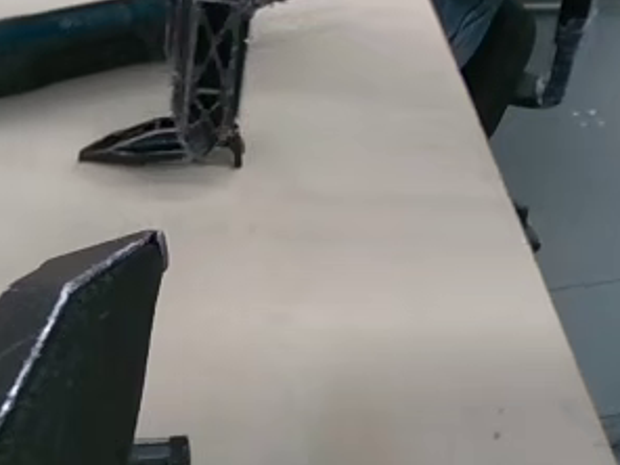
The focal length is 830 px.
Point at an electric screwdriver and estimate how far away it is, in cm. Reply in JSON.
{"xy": [28, 55], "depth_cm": 41.8}
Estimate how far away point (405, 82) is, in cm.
46.4
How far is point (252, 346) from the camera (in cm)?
31.4
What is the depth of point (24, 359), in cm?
6.6
